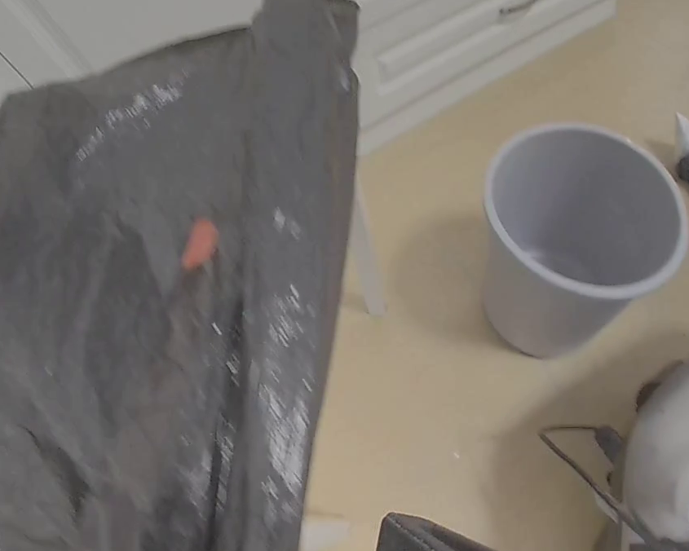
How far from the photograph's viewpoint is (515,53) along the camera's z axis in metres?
0.872

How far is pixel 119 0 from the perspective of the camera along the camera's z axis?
1.343 ft

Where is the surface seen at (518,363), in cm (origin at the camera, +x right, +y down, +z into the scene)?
(25.8, 12.0, 62.2)

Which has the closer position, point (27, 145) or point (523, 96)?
point (27, 145)

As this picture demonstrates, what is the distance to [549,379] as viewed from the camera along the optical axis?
0.604m

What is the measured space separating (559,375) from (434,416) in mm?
191

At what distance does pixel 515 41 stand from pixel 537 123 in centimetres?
18.1

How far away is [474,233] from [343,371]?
32.0 centimetres

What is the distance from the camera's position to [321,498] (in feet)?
1.844

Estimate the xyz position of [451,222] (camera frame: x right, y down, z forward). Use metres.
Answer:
(0.186, -0.090, 0.760)

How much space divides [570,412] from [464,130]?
0.545 meters

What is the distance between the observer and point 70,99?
11.37 inches

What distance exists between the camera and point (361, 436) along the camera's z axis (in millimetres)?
601

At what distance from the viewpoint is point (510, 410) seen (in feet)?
1.940

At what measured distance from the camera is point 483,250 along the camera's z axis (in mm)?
726

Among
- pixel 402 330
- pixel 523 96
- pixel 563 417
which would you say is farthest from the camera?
pixel 523 96

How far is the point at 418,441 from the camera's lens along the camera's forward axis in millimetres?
588

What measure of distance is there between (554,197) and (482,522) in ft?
1.427

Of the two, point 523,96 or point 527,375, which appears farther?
point 523,96

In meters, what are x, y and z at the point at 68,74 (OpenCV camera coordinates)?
(-0.327, -0.270, 0.429)

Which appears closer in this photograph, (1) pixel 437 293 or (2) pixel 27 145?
(2) pixel 27 145

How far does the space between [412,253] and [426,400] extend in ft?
0.815

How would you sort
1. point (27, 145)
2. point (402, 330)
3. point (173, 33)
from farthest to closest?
point (402, 330)
point (173, 33)
point (27, 145)
